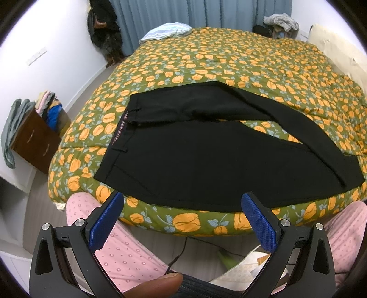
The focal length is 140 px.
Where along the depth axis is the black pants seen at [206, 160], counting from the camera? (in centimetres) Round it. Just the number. 31
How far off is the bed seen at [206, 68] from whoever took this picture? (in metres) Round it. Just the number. 0.56
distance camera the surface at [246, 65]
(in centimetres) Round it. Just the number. 59
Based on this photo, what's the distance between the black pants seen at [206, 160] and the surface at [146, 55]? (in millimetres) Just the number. 887
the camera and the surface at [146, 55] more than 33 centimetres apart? yes
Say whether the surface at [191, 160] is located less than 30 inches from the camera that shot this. yes
